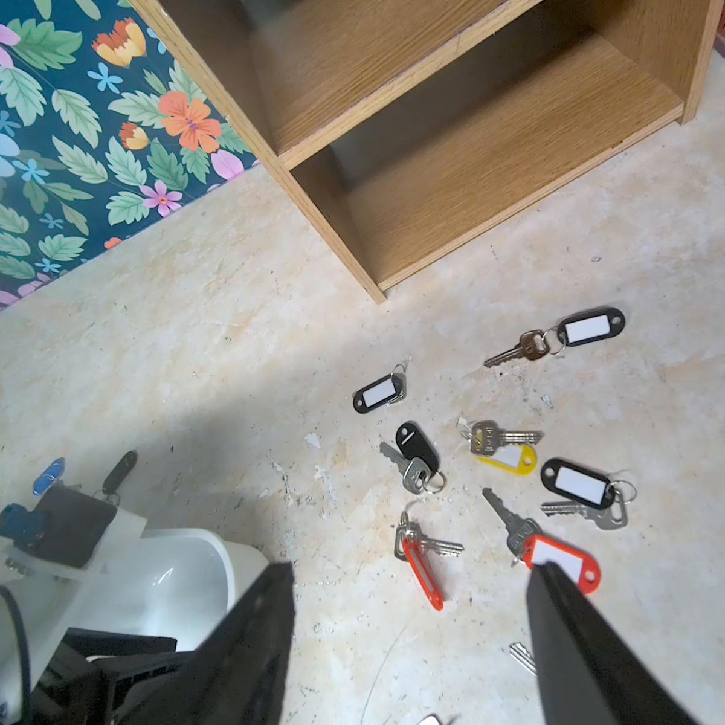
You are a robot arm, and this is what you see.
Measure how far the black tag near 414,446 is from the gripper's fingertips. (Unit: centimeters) 23.8 centimetres
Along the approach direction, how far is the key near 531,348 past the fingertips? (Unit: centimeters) 23.3 centimetres
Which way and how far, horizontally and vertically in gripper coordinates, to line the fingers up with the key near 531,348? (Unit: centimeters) 10.5 centimetres to the right and 5.5 centimetres down
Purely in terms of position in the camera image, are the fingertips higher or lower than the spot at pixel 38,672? higher
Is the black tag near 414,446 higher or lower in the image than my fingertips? higher
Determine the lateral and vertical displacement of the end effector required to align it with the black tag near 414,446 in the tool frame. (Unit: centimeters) 1.2 centimetres to the right and 12.3 centimetres down
